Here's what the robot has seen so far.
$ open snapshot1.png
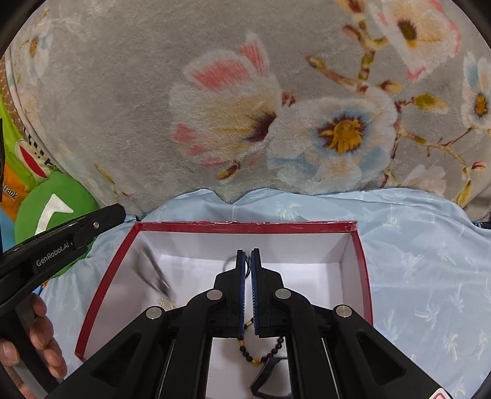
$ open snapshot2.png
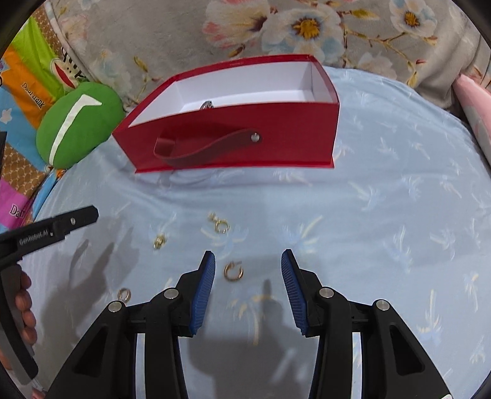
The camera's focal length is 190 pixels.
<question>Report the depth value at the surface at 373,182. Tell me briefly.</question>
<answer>Looks like 21.0 centimetres.</answer>
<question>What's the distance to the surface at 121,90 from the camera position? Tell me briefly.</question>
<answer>It's roughly 50.7 centimetres from the lens.</answer>
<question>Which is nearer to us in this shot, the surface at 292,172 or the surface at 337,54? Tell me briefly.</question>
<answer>The surface at 292,172 is nearer.</answer>
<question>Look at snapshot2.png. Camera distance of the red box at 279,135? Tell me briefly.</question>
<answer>About 21.8 centimetres from the camera.</answer>
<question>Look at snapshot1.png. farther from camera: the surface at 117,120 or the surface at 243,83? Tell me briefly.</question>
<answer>The surface at 117,120 is more distant.</answer>
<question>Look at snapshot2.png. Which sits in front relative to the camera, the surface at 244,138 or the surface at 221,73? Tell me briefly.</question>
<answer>The nearer one is the surface at 244,138.</answer>
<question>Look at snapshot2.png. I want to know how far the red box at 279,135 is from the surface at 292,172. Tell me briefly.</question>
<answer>I'd say 5.2 centimetres.</answer>
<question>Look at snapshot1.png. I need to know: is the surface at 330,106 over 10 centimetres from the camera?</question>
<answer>yep</answer>
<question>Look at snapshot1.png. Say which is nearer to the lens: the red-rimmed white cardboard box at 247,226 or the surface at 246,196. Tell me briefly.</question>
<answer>The red-rimmed white cardboard box at 247,226 is nearer.</answer>
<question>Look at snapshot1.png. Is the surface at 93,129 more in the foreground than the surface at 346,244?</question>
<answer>nope</answer>
